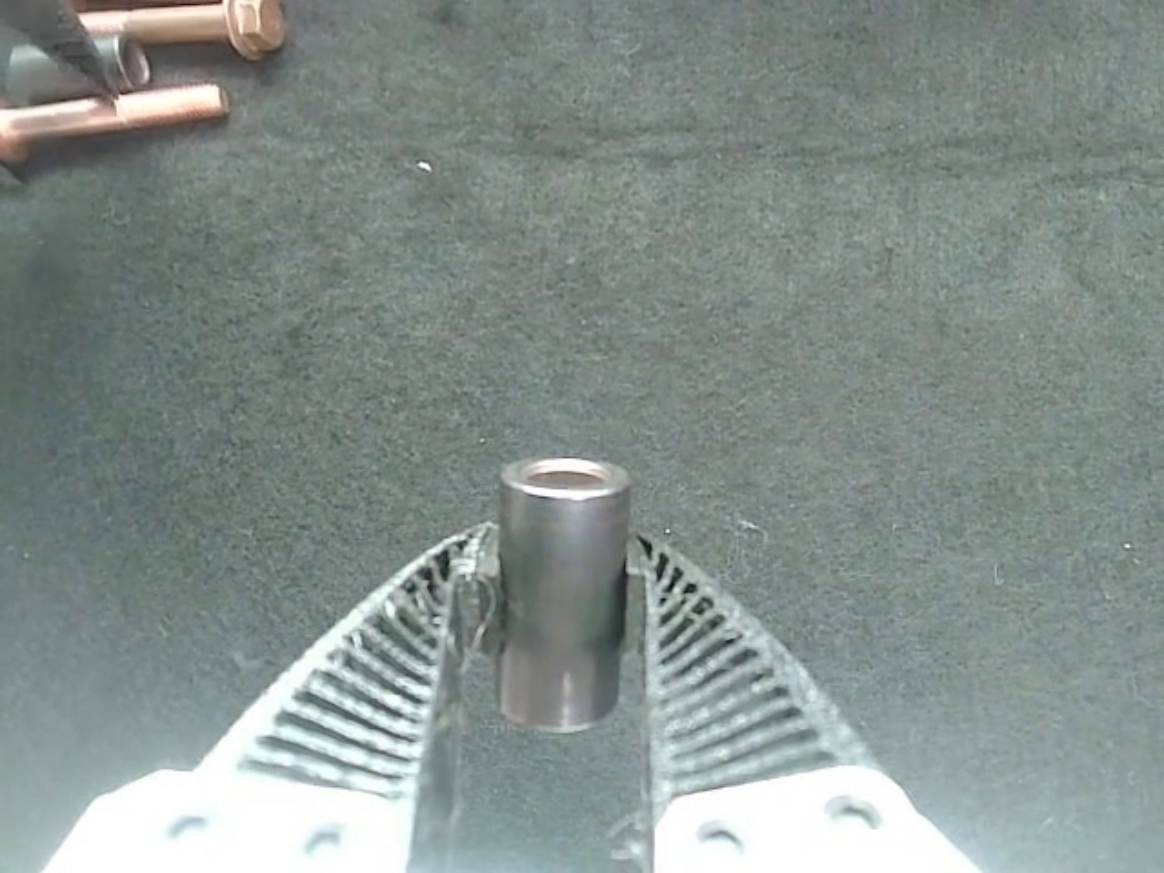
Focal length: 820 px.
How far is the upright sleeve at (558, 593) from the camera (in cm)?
11.9
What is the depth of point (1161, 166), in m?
0.223
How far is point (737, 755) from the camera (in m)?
0.086
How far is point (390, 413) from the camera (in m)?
0.236
